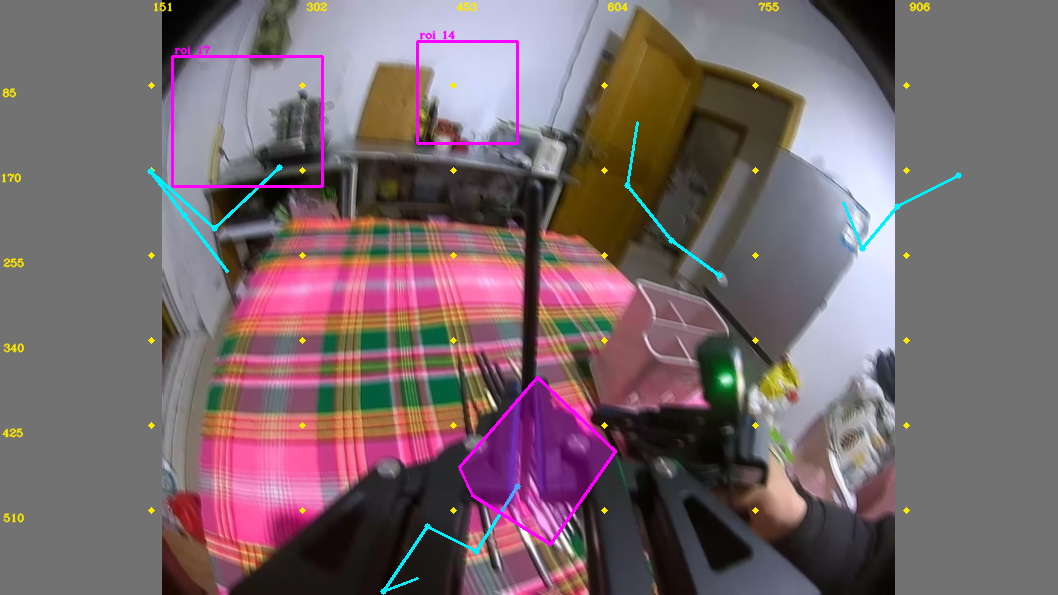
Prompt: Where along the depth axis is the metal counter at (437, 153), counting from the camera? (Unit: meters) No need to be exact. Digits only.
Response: 1.08

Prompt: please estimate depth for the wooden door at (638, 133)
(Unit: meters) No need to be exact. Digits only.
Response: 1.38

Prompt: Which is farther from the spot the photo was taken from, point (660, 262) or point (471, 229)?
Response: point (660, 262)

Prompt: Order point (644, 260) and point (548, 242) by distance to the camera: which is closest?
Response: point (548, 242)

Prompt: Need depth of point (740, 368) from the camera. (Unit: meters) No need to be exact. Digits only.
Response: 0.14

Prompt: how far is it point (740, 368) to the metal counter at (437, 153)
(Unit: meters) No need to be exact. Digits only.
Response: 1.32

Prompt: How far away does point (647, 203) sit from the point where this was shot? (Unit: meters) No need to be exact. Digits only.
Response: 1.89

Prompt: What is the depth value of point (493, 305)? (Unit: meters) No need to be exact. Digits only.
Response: 0.41

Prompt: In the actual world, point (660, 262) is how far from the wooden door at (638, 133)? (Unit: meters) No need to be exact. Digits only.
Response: 2.06

